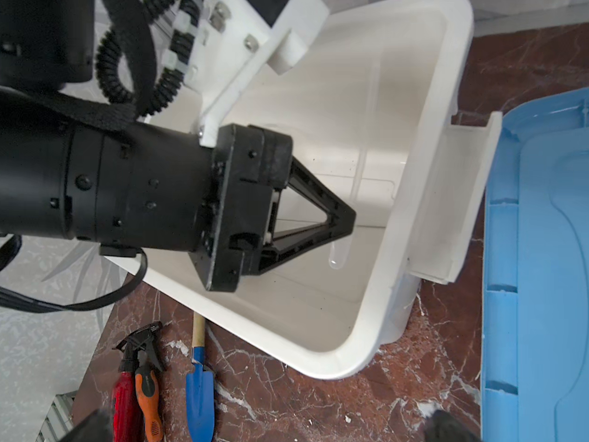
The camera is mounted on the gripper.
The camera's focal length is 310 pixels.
1. Which is the more distant of the surface at (x=48, y=333) and the surface at (x=442, y=29)?
the surface at (x=48, y=333)
2. Nearer to camera: the surface at (x=36, y=319), or the surface at (x=403, y=411)?
the surface at (x=403, y=411)
3. What's the camera-distance offset of the surface at (x=274, y=392) beyond the surface at (x=395, y=362)?
approx. 1.9in
4. Work out how far the surface at (x=383, y=182) is from the camera's viewpoint.
approx. 14.9in
5. I want to know how far the surface at (x=442, y=29) is from the surface at (x=274, y=392).
approx. 13.9in
6. Estimate the real-world distance between the surface at (x=48, y=333) and the surface at (x=395, y=362).
approx. 24.6in
